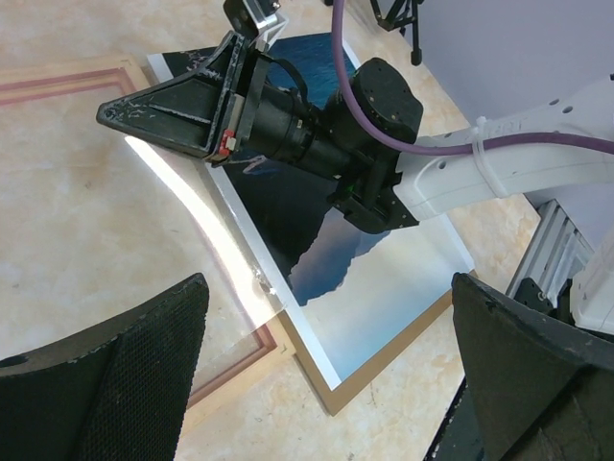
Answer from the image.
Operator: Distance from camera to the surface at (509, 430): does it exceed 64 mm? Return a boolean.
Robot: true
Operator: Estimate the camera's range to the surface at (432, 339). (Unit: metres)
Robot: 0.508
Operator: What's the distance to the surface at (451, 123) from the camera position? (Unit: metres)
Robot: 0.680
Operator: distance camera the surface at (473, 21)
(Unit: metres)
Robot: 0.662
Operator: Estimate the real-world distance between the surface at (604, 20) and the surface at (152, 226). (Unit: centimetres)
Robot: 65.7
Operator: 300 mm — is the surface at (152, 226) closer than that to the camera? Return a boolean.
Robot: false
